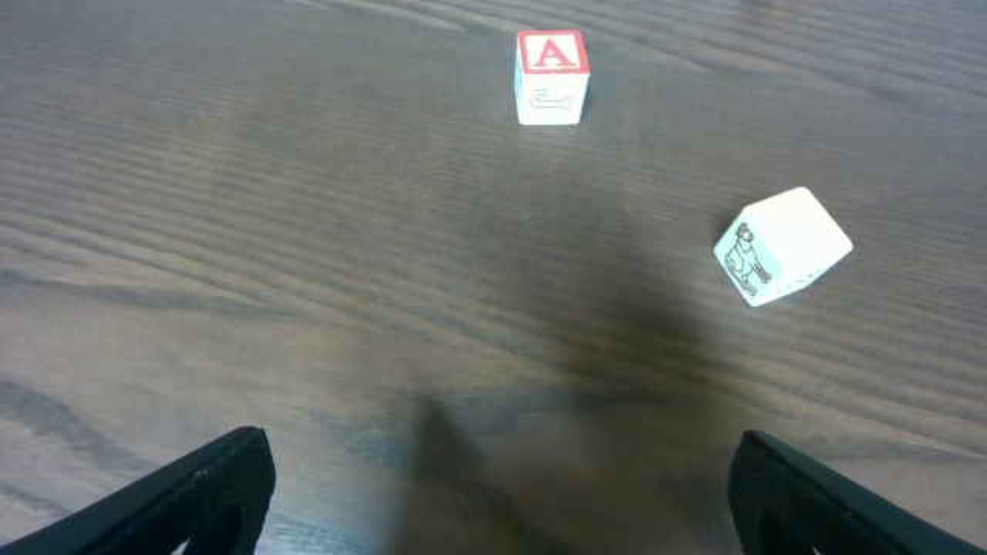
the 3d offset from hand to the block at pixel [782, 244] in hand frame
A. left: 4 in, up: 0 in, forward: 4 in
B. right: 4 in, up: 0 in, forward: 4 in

B

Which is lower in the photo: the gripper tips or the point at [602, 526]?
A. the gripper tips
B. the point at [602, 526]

B

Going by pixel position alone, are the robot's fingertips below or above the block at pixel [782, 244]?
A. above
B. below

B

